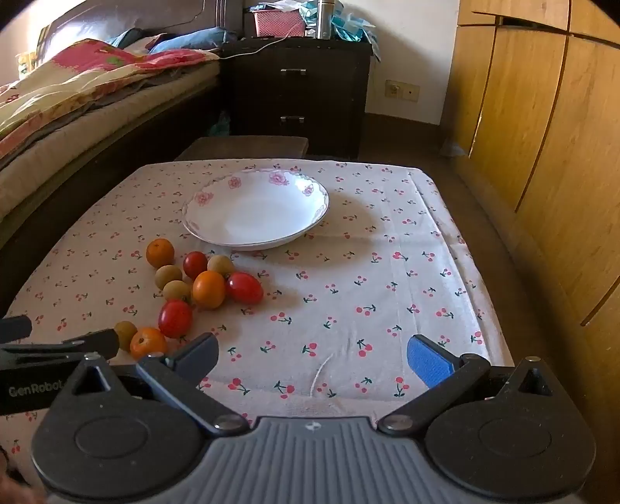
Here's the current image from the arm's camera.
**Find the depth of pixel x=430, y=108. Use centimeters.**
125.1 centimeters.

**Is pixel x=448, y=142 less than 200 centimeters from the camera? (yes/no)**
Yes.

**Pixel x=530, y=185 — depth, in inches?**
24.5 inches.

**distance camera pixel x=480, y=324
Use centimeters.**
25.1 centimeters.

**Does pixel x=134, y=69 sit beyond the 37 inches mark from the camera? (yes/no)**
No.

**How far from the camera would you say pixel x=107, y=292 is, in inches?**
10.4 inches.

